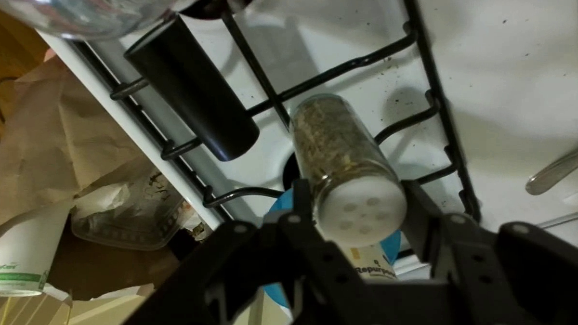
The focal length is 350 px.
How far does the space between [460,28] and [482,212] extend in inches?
7.49

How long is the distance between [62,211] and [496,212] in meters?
0.524

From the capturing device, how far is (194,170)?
13.33 inches

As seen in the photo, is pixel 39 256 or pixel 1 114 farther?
pixel 1 114

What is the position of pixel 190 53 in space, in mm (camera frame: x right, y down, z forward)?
(-60, -66, 215)

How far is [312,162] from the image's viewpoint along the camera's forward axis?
0.177m

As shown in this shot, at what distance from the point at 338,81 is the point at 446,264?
0.222 metres

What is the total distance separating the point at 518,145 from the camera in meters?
0.308

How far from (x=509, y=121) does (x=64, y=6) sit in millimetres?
317

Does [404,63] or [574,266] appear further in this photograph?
[404,63]

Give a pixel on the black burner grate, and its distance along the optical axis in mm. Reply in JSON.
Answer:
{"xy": [315, 81], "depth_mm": 258}

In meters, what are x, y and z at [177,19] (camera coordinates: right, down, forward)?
(-0.065, -0.084, 0.209)

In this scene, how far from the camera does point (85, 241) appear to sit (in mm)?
548

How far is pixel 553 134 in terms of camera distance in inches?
11.83

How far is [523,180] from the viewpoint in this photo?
1.083 ft

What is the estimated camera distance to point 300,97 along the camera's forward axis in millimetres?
295

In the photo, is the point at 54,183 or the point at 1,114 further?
the point at 1,114

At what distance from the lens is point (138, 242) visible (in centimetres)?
60.3
